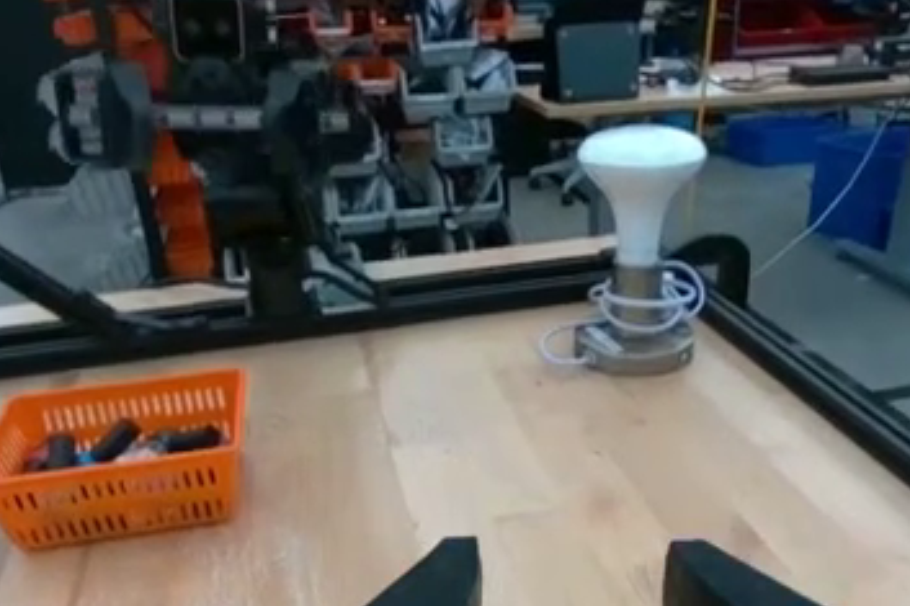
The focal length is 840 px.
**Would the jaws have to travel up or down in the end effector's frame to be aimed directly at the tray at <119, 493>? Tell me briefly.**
The gripper should go down.

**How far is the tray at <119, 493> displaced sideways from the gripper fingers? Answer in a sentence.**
The lateral offset of the tray at <119, 493> from the gripper fingertips is 22.0 cm to the left.

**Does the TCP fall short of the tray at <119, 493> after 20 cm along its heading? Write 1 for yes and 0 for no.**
1

